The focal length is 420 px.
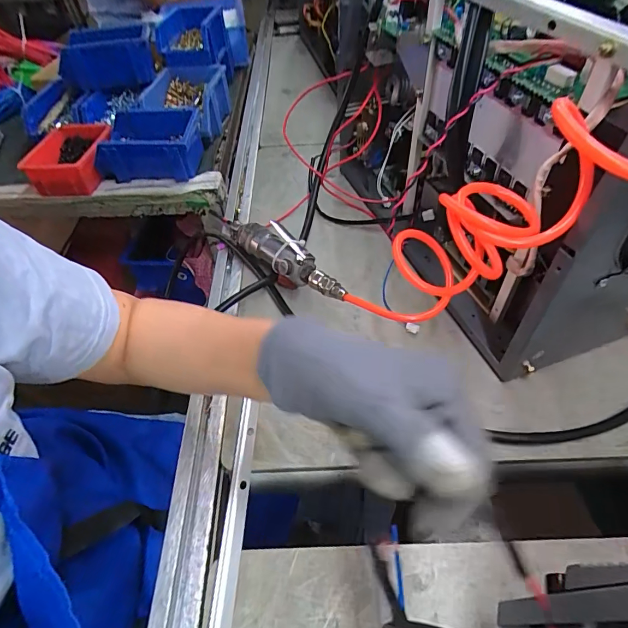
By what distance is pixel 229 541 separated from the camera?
0.36m

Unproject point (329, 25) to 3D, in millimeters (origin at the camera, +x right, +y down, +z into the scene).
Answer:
(37, -682, 985)

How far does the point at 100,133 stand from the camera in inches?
27.64

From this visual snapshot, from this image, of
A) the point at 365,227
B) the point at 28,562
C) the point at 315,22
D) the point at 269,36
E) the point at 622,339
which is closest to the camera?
the point at 28,562

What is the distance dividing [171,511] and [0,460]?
0.19 metres

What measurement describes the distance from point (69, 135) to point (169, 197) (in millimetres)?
250

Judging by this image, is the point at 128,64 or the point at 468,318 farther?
the point at 128,64

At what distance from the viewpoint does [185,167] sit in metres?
0.66

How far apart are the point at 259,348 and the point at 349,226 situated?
0.40m

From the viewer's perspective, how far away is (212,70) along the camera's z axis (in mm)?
788

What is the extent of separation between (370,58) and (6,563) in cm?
63.8

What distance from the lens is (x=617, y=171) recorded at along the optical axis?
22.6 cm

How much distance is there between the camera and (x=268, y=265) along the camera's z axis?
56.1cm

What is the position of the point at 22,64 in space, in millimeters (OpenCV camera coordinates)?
(-625, -534, 893)

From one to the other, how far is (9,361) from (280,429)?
250mm

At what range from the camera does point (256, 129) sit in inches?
31.75

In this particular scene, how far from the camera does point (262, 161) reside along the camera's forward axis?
0.77 metres

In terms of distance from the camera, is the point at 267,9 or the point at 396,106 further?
the point at 267,9

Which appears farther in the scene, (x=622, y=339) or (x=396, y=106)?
(x=396, y=106)

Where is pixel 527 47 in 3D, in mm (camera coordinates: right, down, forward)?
(185, -231, 361)

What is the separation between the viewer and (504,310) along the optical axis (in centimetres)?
47.2

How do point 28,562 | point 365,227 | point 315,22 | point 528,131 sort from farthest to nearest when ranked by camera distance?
point 315,22 → point 365,227 → point 528,131 → point 28,562

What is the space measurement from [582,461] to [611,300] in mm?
179
